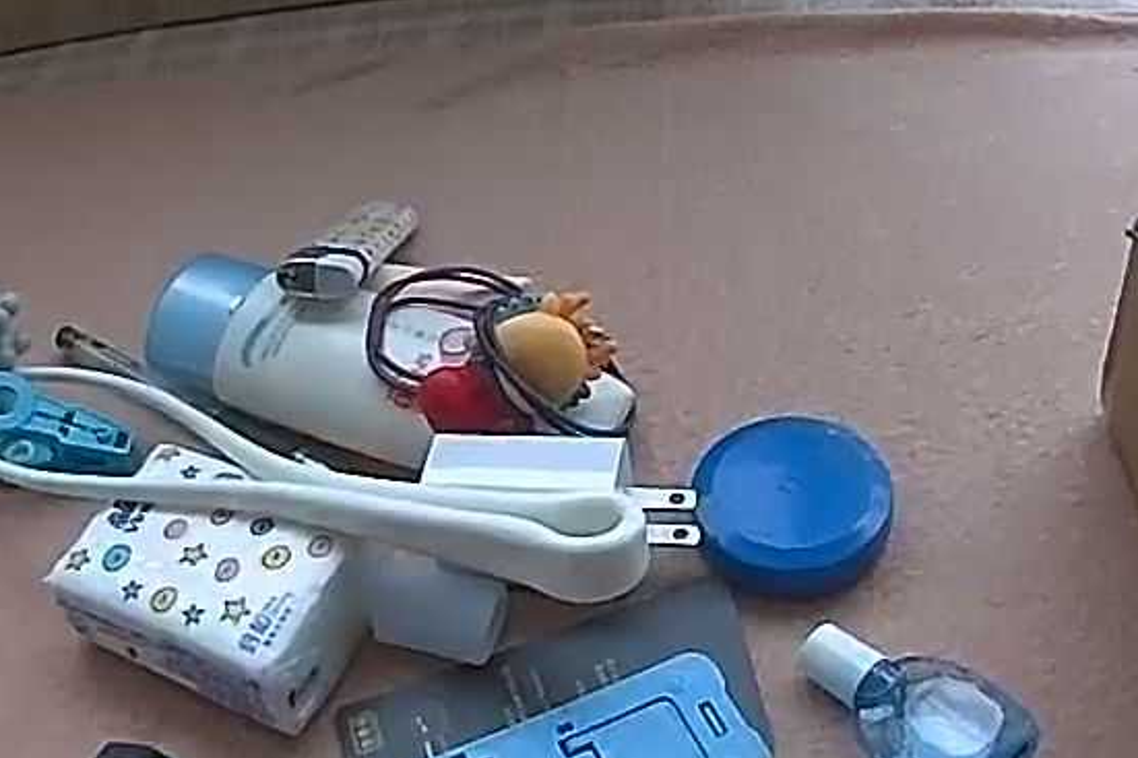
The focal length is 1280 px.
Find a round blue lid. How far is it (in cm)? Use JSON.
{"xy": [794, 509], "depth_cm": 29.8}
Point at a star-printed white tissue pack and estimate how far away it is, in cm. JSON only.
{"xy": [211, 612], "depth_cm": 25.6}
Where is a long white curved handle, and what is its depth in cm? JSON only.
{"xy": [356, 498], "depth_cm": 26.9}
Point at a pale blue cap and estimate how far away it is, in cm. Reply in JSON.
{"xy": [199, 314], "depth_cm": 32.9}
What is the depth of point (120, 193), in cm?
42.8
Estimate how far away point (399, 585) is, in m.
0.275
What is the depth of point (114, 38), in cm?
51.7
